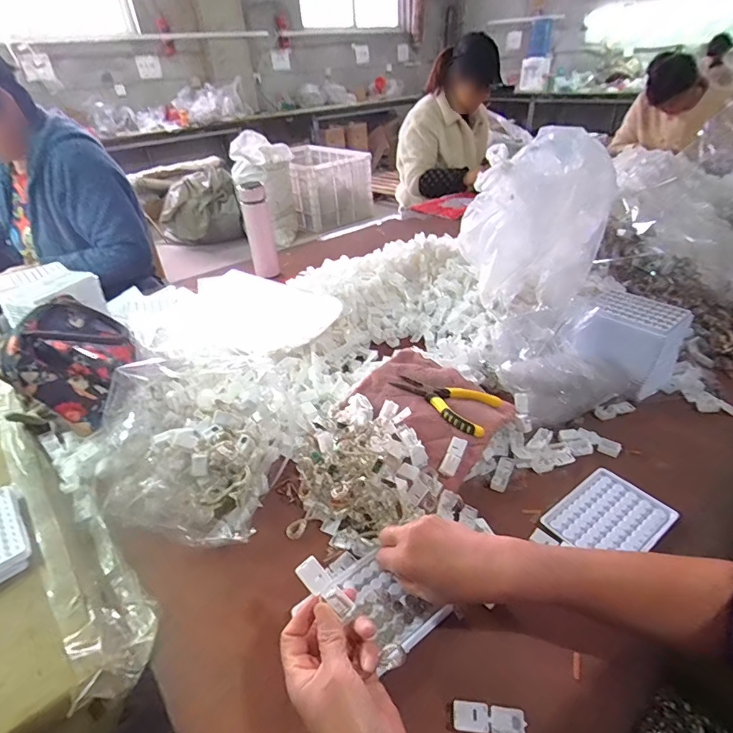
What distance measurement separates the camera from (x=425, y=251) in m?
1.025

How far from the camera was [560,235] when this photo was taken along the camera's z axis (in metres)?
0.800

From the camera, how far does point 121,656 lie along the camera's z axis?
1.324 ft

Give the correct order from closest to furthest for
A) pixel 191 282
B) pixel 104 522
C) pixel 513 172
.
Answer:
pixel 104 522, pixel 513 172, pixel 191 282

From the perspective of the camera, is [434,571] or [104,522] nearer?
[434,571]

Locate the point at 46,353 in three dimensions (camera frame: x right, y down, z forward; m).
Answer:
(-0.431, -0.018, 0.596)

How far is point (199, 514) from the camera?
52.9 cm

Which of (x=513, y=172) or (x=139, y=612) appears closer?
(x=139, y=612)

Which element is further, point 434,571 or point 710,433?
point 710,433

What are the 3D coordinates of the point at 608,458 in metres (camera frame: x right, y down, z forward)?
(0.329, 0.126, 0.601)

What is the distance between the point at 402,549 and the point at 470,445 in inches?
8.68

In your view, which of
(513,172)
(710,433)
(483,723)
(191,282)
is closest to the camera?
(483,723)

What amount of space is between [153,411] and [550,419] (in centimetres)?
59.3

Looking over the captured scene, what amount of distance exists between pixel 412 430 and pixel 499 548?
0.682 feet

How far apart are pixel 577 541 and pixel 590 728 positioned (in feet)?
0.582

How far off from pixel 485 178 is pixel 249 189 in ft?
1.905

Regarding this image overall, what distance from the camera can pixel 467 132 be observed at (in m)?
1.812

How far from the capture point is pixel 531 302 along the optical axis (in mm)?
840

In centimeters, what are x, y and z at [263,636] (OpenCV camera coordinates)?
(-9.8, 25.7, 42.1)

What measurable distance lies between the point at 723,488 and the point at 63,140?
5.184ft

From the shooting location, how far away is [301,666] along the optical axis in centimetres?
33.5

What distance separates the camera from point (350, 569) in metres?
0.470

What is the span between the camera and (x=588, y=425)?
64.6 centimetres
